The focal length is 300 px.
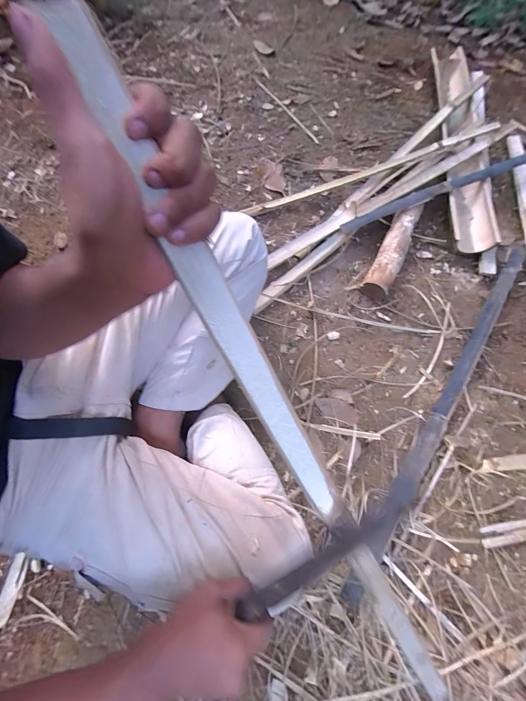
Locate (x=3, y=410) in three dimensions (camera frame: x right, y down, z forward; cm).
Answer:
(-27.2, 6.3, 31.7)

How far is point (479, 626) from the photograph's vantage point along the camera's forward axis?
499mm

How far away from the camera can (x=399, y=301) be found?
0.714 meters

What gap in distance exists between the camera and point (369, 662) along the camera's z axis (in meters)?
0.485

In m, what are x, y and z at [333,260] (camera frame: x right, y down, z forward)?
(0.180, -0.231, 0.775)

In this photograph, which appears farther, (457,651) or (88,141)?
(457,651)

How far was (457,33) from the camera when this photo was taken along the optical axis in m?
1.170

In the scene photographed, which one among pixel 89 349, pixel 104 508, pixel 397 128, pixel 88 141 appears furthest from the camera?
pixel 397 128

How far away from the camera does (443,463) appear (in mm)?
590

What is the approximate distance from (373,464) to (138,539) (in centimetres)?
44.1

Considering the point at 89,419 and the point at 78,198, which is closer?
the point at 78,198

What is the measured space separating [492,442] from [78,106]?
30.98 inches

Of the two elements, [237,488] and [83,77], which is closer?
[83,77]

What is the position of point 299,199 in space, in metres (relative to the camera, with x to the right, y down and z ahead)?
(0.100, -0.414, 0.828)

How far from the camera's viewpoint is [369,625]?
0.497 meters

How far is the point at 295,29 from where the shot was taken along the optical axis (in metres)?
1.277

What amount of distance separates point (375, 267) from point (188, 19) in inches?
56.63

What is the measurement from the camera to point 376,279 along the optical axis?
69.0 cm

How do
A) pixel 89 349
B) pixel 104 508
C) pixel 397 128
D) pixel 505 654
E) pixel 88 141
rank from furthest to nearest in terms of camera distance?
pixel 397 128
pixel 505 654
pixel 89 349
pixel 104 508
pixel 88 141

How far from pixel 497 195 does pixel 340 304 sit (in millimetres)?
587

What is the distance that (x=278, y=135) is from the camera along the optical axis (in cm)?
95.2

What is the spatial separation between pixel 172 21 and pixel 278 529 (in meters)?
1.821

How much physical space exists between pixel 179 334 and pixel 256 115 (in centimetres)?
95.5
